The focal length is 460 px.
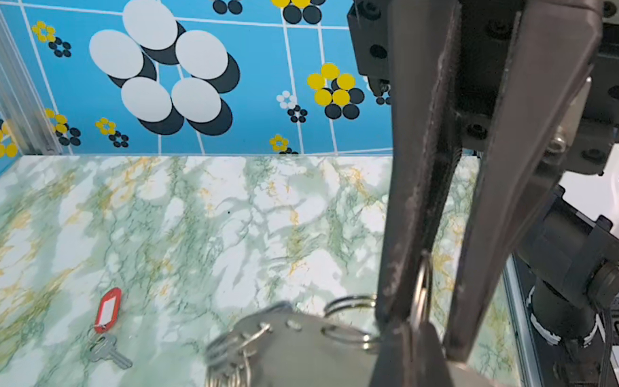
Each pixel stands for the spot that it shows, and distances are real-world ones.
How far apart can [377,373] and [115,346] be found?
0.518m

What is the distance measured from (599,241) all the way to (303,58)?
46.7 cm

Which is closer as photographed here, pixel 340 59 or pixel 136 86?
pixel 340 59

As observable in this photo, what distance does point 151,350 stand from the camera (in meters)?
0.541

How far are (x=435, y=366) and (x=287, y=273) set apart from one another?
0.500m

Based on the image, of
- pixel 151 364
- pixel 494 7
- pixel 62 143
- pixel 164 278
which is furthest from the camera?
pixel 62 143

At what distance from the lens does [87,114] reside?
81.4 centimetres

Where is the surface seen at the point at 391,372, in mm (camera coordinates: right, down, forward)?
(15, 27, 83)

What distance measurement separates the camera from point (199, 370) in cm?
51.7

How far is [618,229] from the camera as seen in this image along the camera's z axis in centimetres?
36.1

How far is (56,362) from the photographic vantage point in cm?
55.3

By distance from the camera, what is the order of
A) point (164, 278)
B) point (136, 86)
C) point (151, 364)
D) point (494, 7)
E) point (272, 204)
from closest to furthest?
point (494, 7)
point (151, 364)
point (164, 278)
point (272, 204)
point (136, 86)

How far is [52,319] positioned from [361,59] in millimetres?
539

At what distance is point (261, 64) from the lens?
2.292 ft

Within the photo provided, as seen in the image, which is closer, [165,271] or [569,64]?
[569,64]

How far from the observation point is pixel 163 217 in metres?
0.674

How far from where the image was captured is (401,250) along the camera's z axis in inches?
3.90

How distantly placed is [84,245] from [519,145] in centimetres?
64.7

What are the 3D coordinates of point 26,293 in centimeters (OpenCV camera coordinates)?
(-30.2, 9.0, 61.9)

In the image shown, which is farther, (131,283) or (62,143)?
(62,143)

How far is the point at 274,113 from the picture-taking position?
0.753 meters

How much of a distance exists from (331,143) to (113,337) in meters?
0.378

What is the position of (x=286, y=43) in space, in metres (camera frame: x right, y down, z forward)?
(-0.032, -0.208, 0.668)
